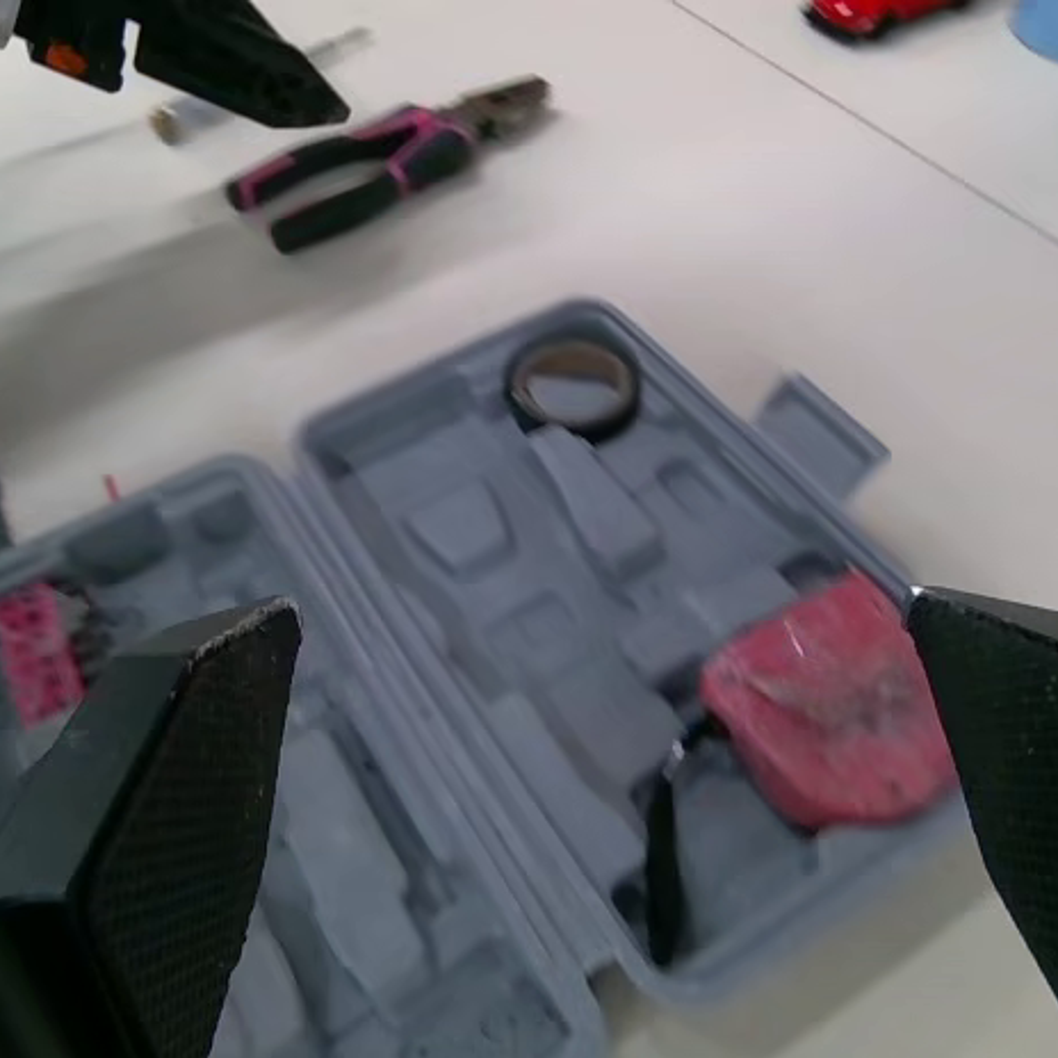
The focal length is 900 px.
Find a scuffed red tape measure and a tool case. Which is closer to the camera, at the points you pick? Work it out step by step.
Scuffed red tape measure: pixel (817, 694), depth ~ 21.7 cm
Tool case: pixel (514, 593), depth ~ 25.4 cm
Depths: 21.7 < 25.4
Answer: scuffed red tape measure
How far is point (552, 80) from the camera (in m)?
0.433
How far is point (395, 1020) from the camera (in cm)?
18.9
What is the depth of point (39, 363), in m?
0.335
